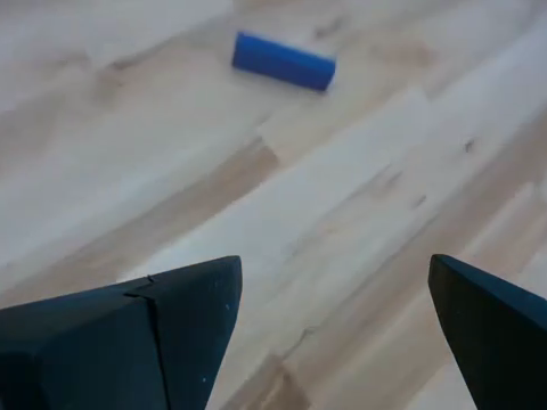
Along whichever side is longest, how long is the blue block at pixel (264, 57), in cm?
It's 7.4 centimetres long.
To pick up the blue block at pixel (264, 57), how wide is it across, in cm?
2.4 centimetres or so.
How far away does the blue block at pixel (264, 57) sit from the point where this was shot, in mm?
Somewhere near 271 millimetres.
